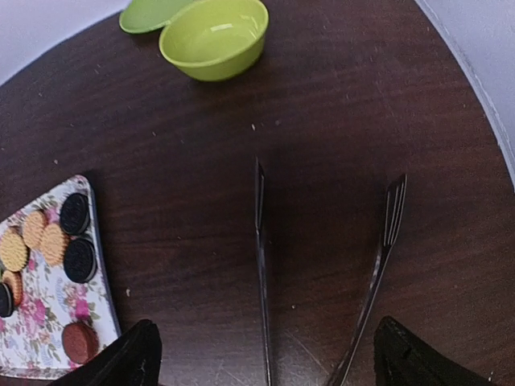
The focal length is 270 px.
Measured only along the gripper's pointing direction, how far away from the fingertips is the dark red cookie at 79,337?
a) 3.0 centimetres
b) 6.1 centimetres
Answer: b) 6.1 centimetres
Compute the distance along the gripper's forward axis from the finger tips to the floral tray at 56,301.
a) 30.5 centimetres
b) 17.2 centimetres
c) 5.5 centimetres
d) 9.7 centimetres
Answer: d) 9.7 centimetres
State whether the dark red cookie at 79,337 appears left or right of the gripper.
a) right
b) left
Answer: b) left
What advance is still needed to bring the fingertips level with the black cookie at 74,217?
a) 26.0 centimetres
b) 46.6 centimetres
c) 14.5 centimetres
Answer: c) 14.5 centimetres
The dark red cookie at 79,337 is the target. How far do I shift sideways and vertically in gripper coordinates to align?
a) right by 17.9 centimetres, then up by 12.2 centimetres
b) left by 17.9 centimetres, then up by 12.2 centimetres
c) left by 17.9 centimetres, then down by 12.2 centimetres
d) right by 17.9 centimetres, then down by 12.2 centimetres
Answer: c) left by 17.9 centimetres, then down by 12.2 centimetres
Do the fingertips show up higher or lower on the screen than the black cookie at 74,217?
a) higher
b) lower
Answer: b) lower
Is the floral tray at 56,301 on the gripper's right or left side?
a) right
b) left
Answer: b) left
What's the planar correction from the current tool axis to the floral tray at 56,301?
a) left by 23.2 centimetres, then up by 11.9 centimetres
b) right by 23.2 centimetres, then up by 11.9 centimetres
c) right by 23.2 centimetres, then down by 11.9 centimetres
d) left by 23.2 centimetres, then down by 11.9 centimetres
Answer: d) left by 23.2 centimetres, then down by 11.9 centimetres
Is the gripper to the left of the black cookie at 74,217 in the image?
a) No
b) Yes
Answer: a) No
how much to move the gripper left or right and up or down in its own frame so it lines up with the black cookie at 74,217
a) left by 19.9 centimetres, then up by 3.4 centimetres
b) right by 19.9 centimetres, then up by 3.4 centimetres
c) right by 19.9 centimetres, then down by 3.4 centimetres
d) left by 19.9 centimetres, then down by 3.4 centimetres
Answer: d) left by 19.9 centimetres, then down by 3.4 centimetres
